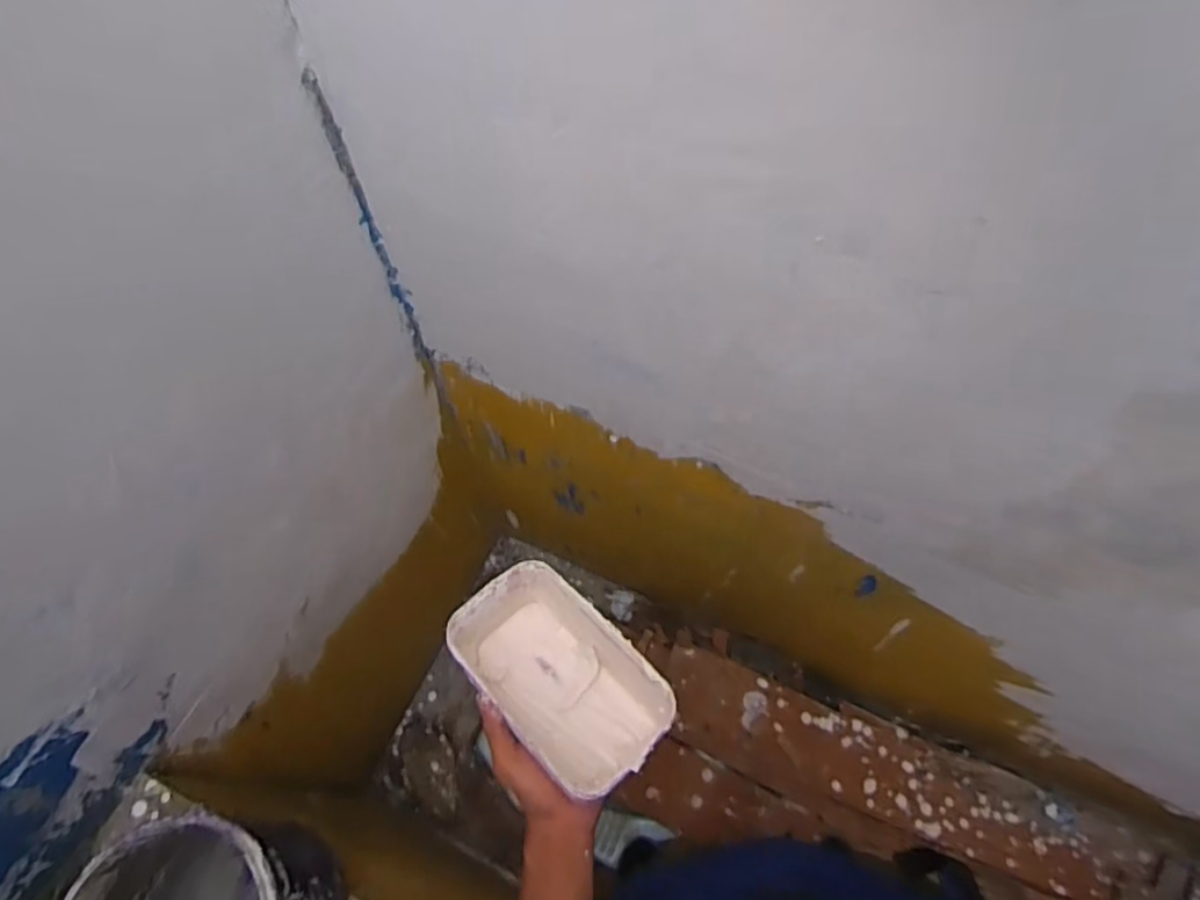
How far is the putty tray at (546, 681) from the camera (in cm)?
59.1
